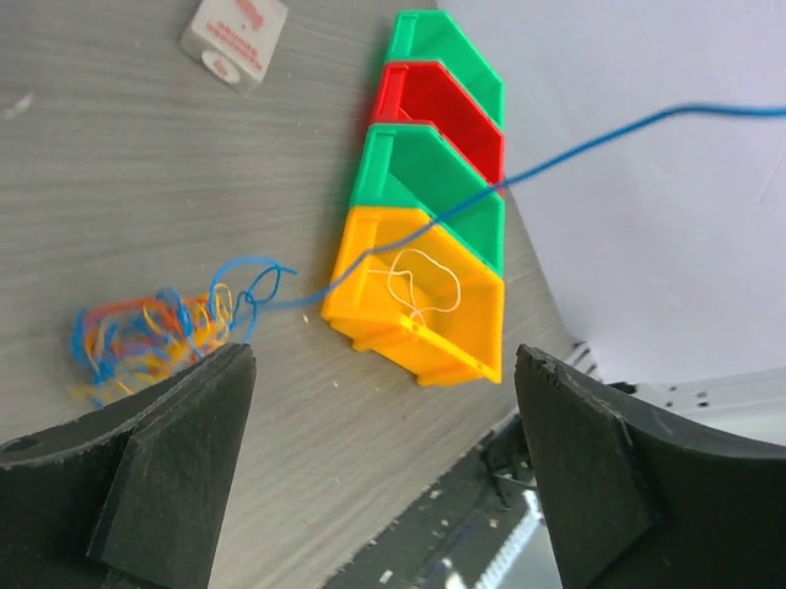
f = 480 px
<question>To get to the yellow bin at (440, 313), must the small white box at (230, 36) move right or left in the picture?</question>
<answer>Right.</answer>
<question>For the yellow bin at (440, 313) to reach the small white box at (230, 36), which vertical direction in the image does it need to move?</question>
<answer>Up.</answer>
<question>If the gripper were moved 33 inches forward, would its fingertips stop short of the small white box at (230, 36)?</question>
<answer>Nope.</answer>
